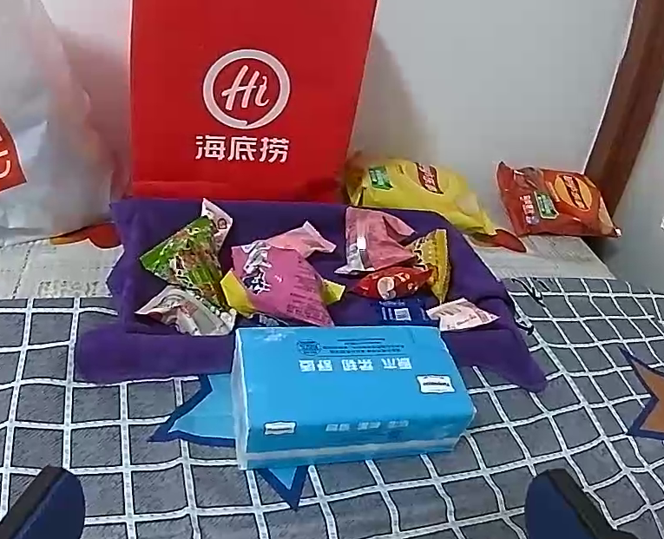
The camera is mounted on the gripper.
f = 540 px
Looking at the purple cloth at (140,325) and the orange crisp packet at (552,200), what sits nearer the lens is the purple cloth.
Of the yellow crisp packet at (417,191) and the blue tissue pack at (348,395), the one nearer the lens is the blue tissue pack.
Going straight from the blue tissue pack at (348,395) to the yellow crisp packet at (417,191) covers 36 centimeters.
